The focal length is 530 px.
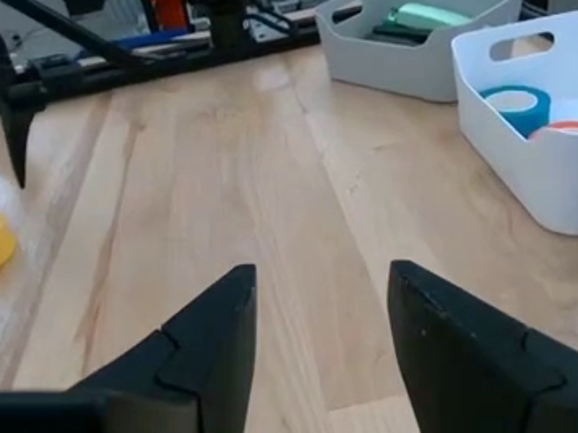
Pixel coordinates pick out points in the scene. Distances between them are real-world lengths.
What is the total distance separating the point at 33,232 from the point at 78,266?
0.274 feet

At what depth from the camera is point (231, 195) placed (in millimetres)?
459

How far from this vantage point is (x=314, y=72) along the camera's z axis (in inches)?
25.94

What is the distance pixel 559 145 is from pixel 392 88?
26.5 cm

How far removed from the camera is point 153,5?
268.2cm

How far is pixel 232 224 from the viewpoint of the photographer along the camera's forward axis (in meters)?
0.423

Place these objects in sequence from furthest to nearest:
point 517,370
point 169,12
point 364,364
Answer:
1. point 169,12
2. point 364,364
3. point 517,370

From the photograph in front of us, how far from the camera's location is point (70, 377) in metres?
0.324

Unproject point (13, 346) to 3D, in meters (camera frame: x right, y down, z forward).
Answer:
(-0.188, 0.088, 0.352)

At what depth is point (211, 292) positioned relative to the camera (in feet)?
0.290

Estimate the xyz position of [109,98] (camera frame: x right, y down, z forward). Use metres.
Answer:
(-0.248, -0.163, 0.705)

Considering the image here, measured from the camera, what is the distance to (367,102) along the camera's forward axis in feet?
1.834

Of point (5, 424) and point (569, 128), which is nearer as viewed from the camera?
point (5, 424)

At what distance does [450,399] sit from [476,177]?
1.213ft

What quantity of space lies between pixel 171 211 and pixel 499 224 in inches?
10.33

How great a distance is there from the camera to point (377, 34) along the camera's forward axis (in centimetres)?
62.9

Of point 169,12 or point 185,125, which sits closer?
point 185,125

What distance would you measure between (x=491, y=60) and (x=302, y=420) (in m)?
0.347

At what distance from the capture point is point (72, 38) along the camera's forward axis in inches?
26.38

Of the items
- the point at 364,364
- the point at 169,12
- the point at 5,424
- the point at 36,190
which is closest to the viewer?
the point at 5,424

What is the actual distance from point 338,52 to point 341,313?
354 mm

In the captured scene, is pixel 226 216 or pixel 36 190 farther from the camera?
pixel 36 190

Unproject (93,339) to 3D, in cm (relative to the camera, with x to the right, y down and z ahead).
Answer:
(-13.0, 8.2, 34.6)
